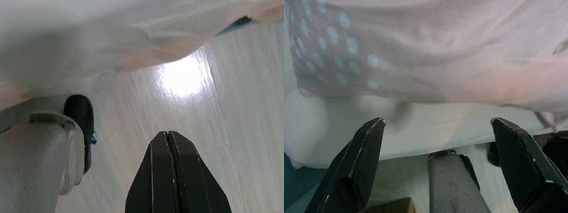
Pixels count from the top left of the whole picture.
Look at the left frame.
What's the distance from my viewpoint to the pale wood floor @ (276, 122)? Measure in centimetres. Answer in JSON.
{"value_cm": 69.1}
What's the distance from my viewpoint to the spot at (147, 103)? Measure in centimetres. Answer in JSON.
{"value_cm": 64.2}
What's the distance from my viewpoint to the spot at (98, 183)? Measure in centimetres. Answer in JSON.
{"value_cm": 66.9}
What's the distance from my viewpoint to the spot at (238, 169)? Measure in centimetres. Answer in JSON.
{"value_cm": 70.8}
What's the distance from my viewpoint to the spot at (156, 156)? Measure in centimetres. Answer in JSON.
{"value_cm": 8.8}
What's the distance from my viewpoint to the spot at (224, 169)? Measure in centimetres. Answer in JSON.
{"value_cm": 70.5}
